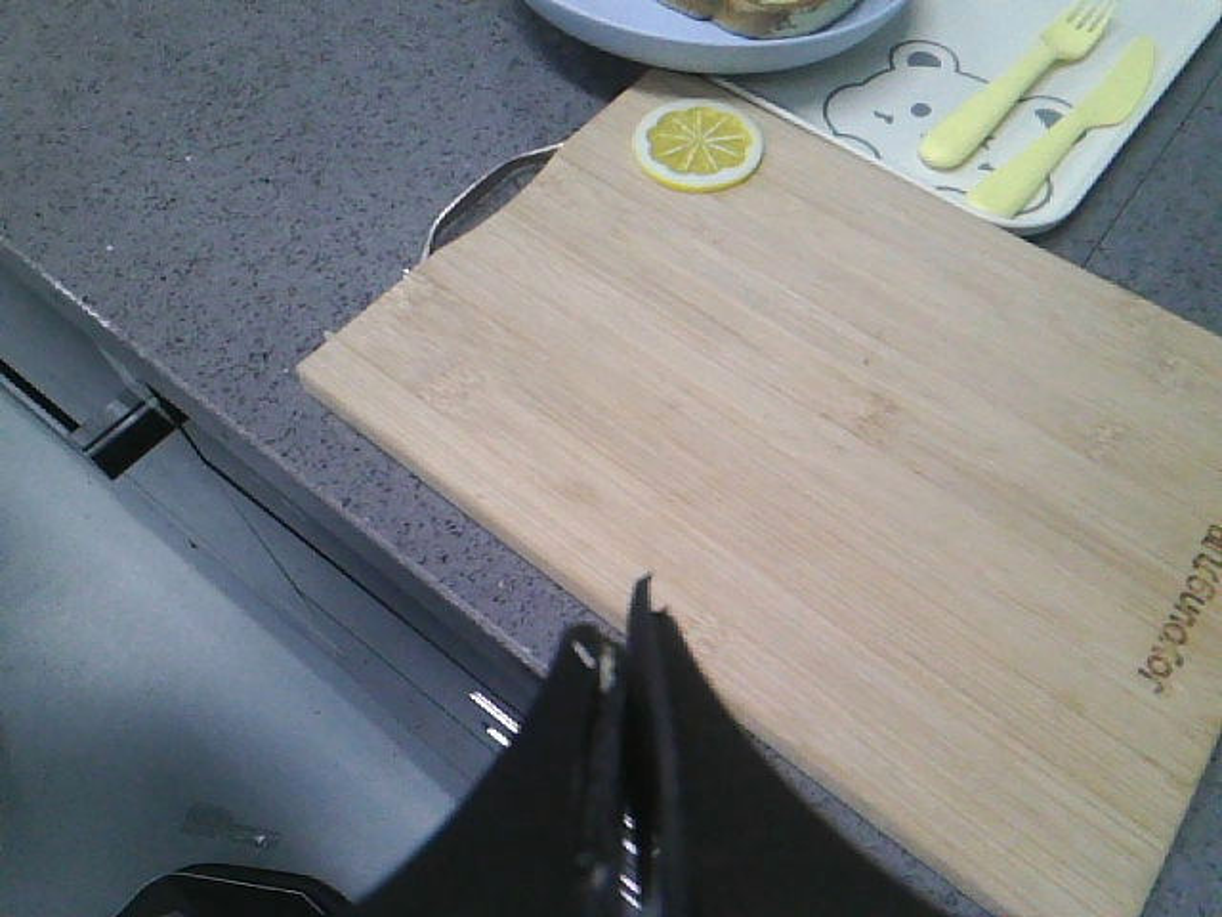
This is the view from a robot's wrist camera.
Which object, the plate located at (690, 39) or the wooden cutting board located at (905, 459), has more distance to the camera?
The farther one is the plate.
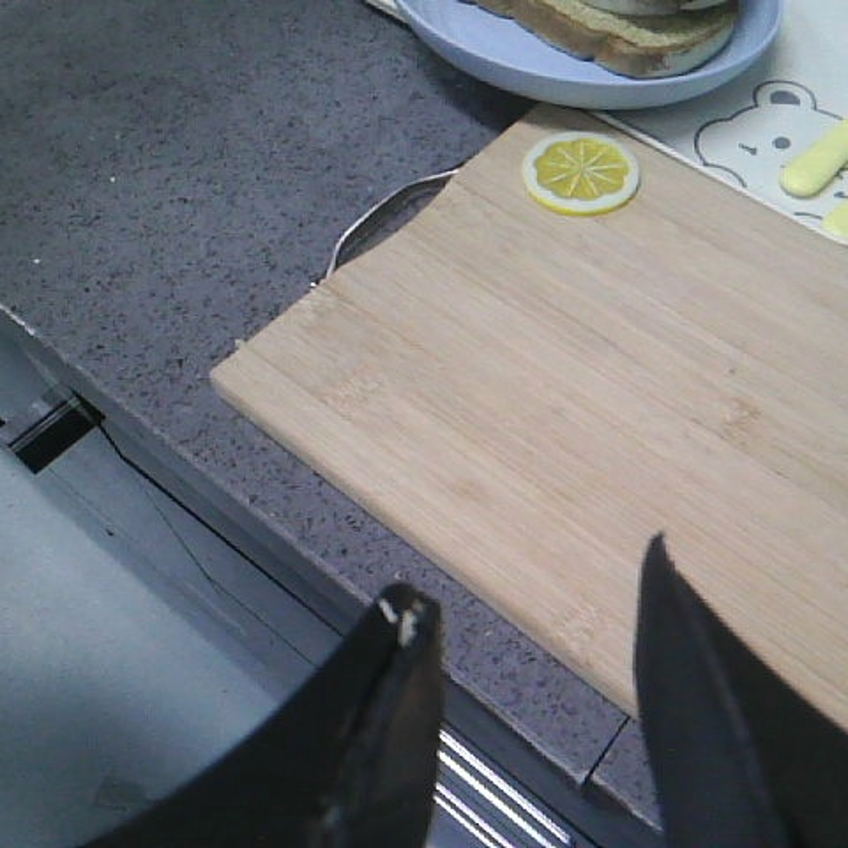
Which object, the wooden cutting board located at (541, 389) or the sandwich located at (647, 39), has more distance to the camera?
The farther one is the sandwich.
